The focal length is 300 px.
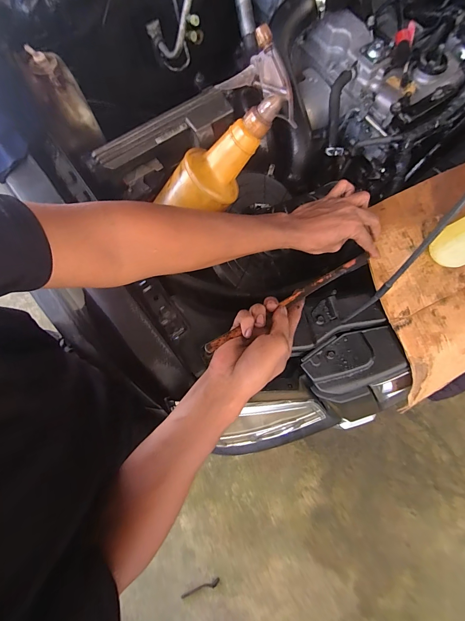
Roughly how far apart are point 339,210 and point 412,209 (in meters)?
0.17

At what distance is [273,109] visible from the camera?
339 millimetres

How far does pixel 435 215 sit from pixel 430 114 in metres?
0.22

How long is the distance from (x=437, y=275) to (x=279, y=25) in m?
0.57

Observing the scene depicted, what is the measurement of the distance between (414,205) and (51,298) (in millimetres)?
659

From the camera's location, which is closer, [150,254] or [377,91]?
[150,254]

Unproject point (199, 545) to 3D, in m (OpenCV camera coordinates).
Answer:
(-0.160, 1.133, 1.452)

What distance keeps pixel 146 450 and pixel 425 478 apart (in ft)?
5.37

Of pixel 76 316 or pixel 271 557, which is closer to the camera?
pixel 76 316

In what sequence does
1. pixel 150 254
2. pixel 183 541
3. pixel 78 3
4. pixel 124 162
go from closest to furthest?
pixel 150 254, pixel 124 162, pixel 78 3, pixel 183 541

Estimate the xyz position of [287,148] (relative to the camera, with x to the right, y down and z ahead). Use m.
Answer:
(0.118, -0.347, 0.643)

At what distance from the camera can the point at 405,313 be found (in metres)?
0.50

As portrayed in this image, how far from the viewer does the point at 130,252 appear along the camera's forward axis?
0.31m

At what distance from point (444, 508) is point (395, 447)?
13.23 inches

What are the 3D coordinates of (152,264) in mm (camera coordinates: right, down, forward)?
(-89, -51, 337)

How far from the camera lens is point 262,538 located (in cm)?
141.3

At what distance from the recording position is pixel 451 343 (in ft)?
1.68

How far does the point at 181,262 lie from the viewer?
1.160ft

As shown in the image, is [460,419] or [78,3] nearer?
[78,3]

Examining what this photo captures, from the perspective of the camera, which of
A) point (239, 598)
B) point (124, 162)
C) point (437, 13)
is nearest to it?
point (124, 162)

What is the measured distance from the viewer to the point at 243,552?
1.40m

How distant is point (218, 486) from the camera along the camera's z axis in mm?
1471

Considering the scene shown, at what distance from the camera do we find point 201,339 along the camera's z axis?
0.45m
